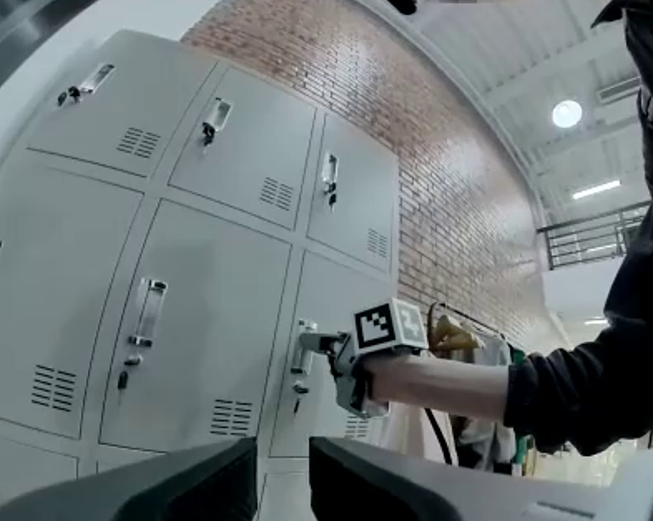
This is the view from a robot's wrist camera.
Compared with the point at 446,262, is the point at 334,360 closer to the camera?
yes
Please report the distance between the lens and the point at 289,329. Roughly is fine. Tell me briefly.
About 458 mm.
Who is nearer to the camera, the point at 211,362 or the point at 338,111? Tell me briefly.
That would be the point at 211,362.
what depth is the point at 396,279 at
Roughly is fine. Tell me briefly.
I'd say 680 mm.
Guess how far the point at 364,156 is from the lens. Roughly is fine. Tell me briefly.
Approximately 758 mm.
